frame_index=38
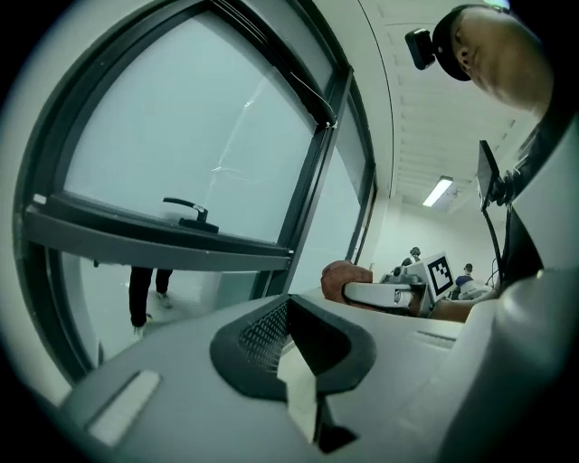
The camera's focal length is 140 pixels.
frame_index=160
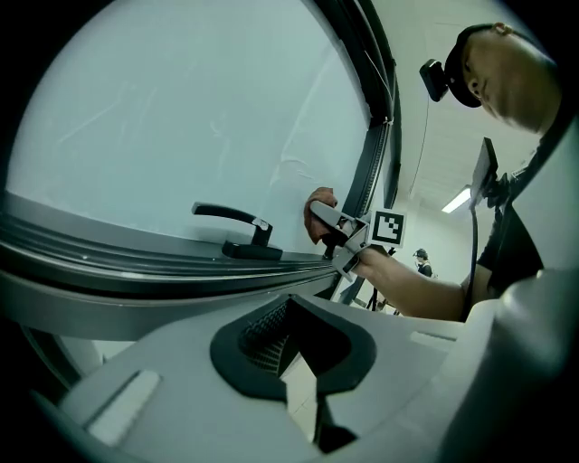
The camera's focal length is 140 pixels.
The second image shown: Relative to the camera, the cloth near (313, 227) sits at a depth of 28.9 cm.
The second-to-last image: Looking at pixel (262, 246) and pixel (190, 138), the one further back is pixel (262, 246).
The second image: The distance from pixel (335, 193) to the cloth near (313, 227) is 24.5 cm.
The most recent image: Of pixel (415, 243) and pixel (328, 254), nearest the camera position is pixel (328, 254).
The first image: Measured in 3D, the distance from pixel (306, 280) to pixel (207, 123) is 114.8 cm.
